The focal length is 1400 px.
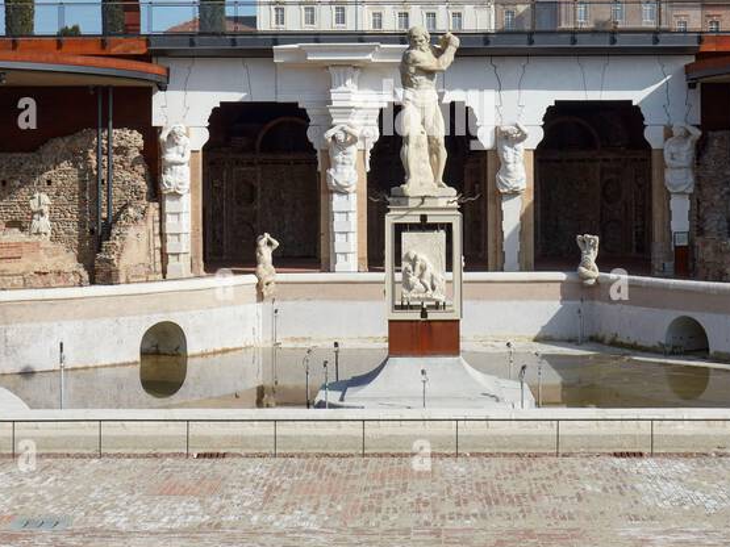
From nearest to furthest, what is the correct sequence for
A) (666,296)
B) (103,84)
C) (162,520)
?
1. (162,520)
2. (666,296)
3. (103,84)

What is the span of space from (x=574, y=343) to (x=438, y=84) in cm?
1212

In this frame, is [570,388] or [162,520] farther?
[570,388]

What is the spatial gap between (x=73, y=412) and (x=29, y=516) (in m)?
3.09

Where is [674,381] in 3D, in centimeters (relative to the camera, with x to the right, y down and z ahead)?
(638, 224, 2878)

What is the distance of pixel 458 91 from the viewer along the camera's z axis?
140 ft

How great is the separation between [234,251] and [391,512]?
3620cm

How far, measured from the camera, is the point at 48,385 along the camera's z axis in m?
29.7

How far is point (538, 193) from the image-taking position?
164 ft

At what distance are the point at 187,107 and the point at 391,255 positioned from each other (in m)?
20.8

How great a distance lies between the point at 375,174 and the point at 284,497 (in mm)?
38110

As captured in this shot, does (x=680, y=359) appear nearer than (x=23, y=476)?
No

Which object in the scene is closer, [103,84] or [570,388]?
[570,388]

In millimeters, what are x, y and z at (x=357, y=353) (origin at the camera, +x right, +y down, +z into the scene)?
(-178, 1871, 33311)

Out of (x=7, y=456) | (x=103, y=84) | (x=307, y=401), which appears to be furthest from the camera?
(x=103, y=84)

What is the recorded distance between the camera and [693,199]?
139 ft

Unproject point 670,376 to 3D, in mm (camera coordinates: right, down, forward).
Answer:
(6435, 2172, 29385)

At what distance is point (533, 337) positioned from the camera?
34.6 meters

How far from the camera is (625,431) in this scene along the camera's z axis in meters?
16.8

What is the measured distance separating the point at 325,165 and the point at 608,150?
12.1 m

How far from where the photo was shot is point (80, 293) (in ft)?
103

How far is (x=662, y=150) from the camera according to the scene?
138 ft

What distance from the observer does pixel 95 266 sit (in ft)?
133
